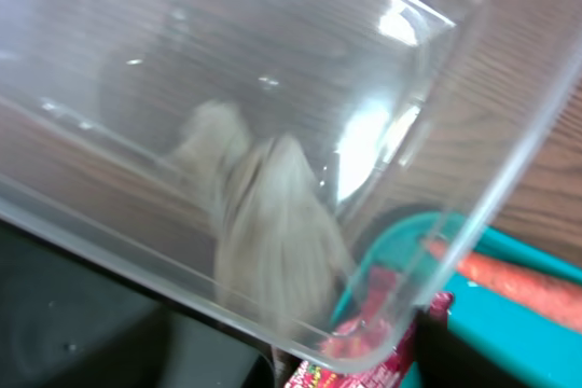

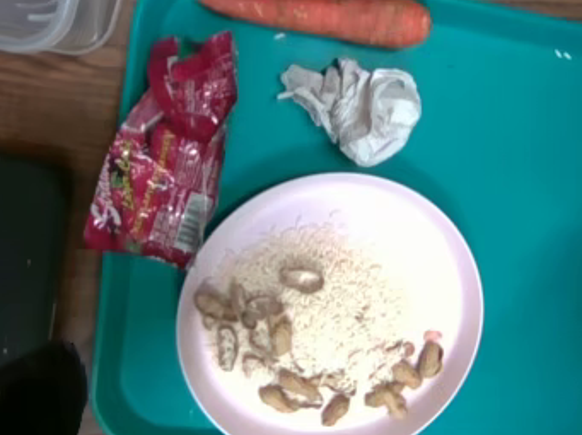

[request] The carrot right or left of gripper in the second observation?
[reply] right
